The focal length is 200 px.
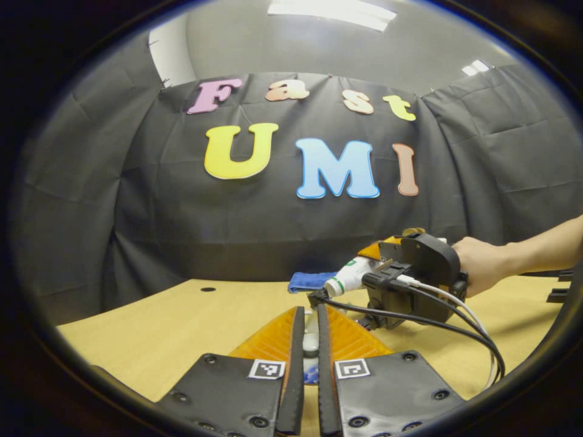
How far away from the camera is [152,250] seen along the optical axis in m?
0.794

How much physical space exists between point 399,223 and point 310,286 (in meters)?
0.581

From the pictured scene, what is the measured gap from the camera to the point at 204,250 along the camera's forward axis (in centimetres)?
82.4

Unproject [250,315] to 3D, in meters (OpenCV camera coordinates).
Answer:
(-0.117, 0.298, 0.458)

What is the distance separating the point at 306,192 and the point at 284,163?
0.194 meters

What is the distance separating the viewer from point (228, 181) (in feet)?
2.831

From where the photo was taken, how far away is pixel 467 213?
2.470ft

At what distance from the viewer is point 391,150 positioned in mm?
942

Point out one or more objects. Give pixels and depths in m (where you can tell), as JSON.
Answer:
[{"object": "blue coaster", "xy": [306, 281], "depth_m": 0.728}, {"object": "teapot lid", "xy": [310, 345]}, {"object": "black cable", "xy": [454, 329]}, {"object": "tilted bottle", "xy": [345, 277]}]

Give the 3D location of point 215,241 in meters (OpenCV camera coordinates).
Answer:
(-0.345, 0.113, 0.823)

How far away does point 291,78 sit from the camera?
1.007m

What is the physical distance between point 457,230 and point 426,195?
1.098ft

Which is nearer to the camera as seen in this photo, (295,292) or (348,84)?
(295,292)

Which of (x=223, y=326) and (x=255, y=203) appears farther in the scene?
(x=255, y=203)

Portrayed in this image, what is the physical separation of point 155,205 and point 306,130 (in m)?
0.904

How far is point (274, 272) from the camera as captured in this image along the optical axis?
0.846 m

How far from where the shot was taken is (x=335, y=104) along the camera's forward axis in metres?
0.978

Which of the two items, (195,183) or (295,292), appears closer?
(295,292)
